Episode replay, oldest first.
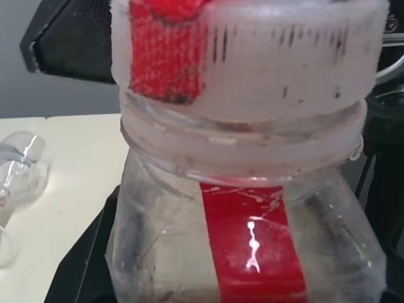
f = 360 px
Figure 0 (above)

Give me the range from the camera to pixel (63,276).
About 0.063 m
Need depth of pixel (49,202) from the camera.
About 0.414 m
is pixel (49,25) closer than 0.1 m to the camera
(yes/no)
Yes
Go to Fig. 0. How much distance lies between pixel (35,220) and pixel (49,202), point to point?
About 0.032 m
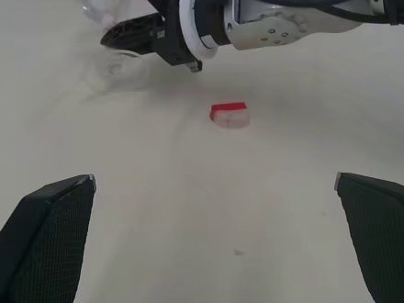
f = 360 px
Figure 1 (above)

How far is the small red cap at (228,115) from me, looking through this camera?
About 0.346 m
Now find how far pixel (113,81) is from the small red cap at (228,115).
About 0.136 m
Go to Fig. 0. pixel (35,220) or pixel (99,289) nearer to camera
Pixel (99,289)
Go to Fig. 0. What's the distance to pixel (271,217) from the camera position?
About 0.060 m
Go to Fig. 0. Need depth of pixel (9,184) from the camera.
About 0.411 m
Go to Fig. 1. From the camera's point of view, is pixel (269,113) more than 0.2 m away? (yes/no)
Yes
